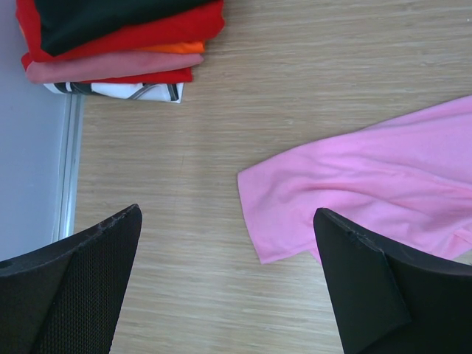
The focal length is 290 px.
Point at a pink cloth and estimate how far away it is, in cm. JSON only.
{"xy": [128, 63], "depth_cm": 38.4}
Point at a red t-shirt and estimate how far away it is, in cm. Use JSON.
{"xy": [202, 22], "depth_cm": 34.8}
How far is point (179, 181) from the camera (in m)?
0.426
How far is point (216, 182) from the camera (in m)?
0.415
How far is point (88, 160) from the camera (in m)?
0.462
